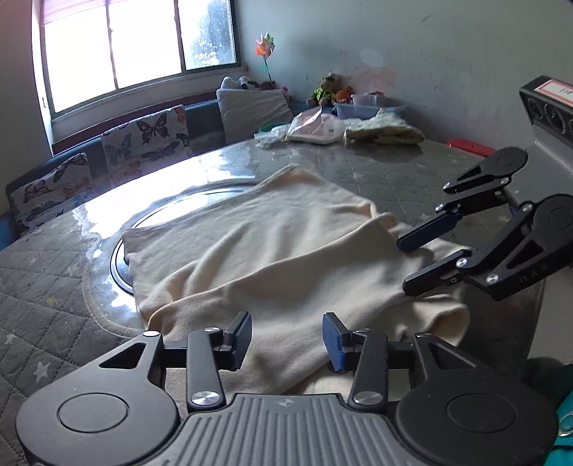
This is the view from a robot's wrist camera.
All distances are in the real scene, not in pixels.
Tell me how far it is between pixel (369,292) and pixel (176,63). Straight line: 296.3 centimeters.
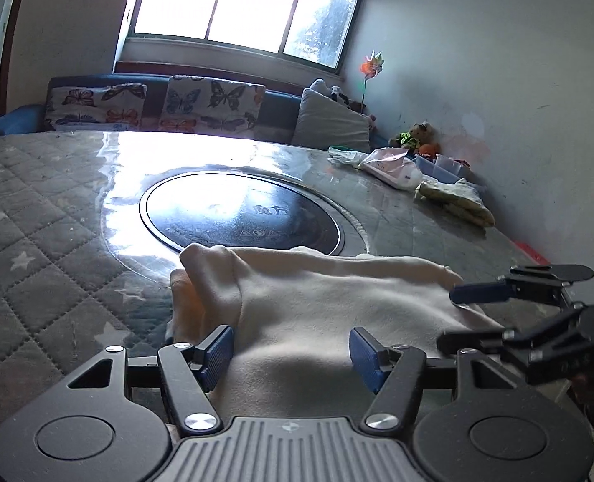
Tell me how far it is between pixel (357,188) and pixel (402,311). Straight line: 38.7 centimeters.
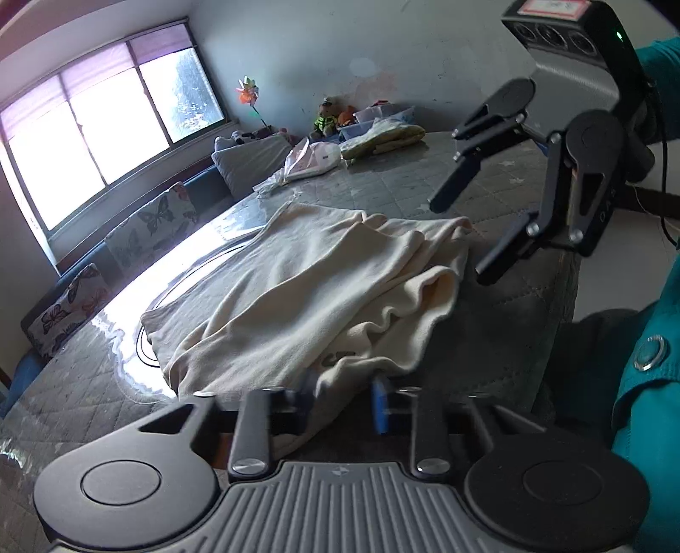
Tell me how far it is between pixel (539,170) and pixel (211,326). Straight line: 43.8 centimeters.
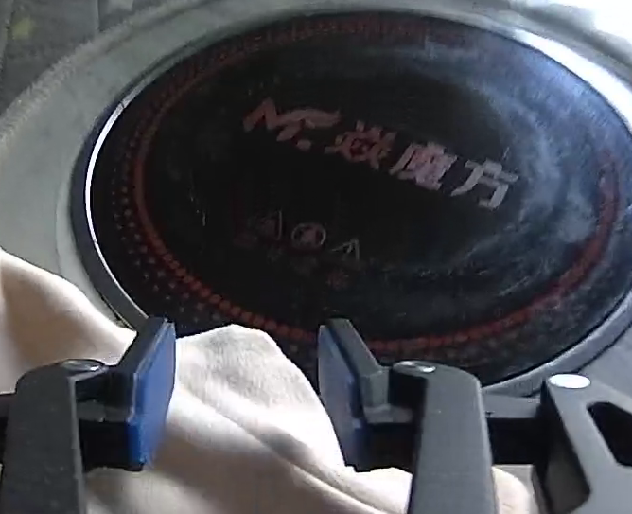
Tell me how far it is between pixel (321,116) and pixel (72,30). Straight line: 15.4 centimeters.
